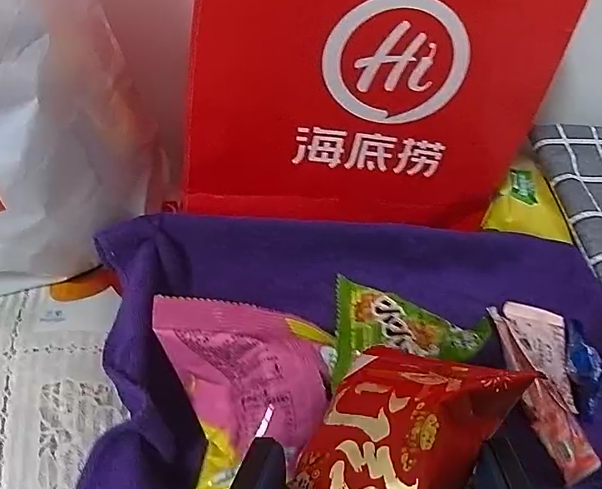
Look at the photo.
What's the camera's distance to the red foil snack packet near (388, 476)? 9.6cm.
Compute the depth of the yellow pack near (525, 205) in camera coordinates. 39.7cm.
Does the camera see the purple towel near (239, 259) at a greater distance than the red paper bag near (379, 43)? Yep.
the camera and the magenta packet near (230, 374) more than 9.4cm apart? Yep.
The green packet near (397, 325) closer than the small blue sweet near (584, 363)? Yep.
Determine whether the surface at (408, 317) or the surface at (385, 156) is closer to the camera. The surface at (408, 317).
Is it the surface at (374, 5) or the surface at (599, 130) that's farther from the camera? The surface at (599, 130).
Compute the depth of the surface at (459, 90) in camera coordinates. 29.2cm.
